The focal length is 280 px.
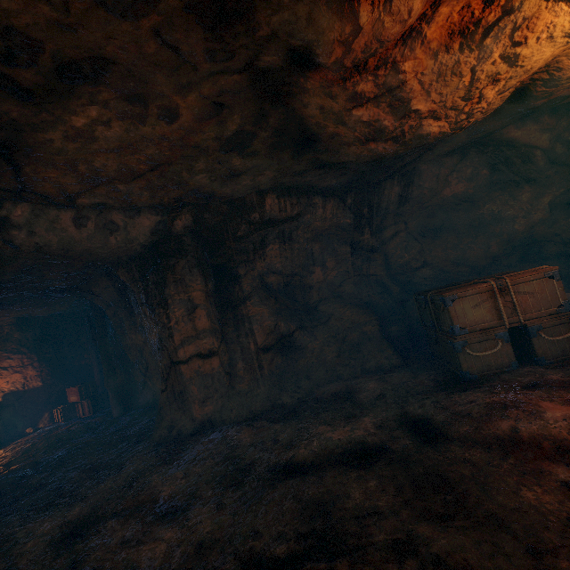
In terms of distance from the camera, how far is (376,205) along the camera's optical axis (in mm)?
8672

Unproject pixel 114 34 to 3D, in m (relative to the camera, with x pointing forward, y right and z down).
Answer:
(2.58, -1.55, -2.27)

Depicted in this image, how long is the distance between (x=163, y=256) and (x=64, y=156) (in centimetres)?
278

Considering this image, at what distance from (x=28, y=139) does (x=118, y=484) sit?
218 inches

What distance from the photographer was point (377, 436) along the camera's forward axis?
4234 mm

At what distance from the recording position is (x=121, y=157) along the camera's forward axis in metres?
4.55

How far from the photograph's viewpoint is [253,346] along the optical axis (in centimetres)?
741

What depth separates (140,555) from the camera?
3.12 m

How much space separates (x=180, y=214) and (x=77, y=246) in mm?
2177

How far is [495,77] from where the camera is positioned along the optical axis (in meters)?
3.87

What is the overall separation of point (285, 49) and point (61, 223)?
5.17 m

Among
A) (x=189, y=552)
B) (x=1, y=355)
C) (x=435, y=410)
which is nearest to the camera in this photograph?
(x=189, y=552)

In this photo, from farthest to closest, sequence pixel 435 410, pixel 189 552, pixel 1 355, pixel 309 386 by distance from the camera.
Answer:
pixel 1 355 → pixel 309 386 → pixel 435 410 → pixel 189 552

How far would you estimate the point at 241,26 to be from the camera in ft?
9.15

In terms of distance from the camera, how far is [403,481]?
3203 millimetres

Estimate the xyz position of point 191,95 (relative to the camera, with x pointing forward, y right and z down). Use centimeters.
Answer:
(368, -121, -245)

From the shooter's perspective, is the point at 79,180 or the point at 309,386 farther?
the point at 309,386

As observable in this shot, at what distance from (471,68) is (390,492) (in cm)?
529

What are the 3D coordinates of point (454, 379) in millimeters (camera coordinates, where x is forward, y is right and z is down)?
(5738, 3416, 1910)

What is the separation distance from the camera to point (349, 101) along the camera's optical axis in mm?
4168

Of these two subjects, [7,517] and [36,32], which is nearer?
[36,32]

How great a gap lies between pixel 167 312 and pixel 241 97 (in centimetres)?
470

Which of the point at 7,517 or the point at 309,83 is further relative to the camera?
the point at 7,517
